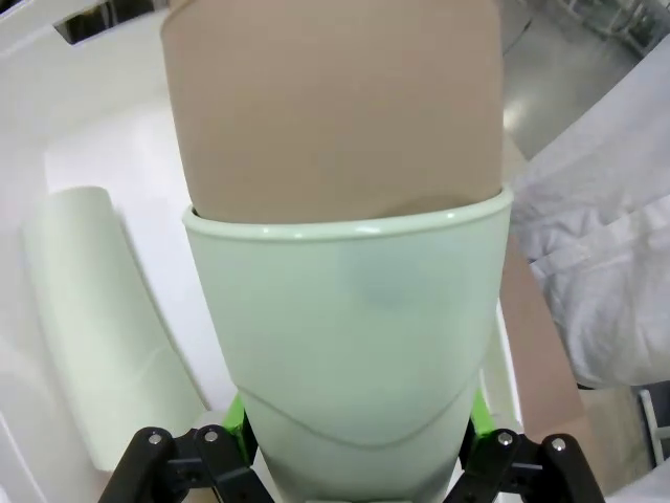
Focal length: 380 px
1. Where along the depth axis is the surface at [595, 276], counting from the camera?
Approx. 44.0cm
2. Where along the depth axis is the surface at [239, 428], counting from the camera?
Approx. 9.9cm
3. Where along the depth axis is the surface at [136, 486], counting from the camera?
Approx. 6.7cm
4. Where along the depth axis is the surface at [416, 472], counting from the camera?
Approx. 8.3cm
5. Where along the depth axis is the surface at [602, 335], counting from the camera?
Approx. 42.2cm
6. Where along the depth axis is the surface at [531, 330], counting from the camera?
Approx. 41.9cm
